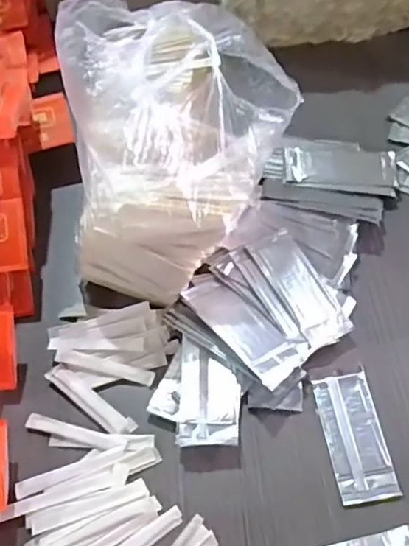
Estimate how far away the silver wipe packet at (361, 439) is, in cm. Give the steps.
Endpoints: (338, 374), (373, 503)
Physical size ≈ 11.4 cm
Size in pixels = √((373 - 338)² + (503 - 374)²) = 134 px
Focal length ≈ 580 px
Depth = focal length · physical size / size in pixels = 580 · 11.4 / 134 = 49.3 cm
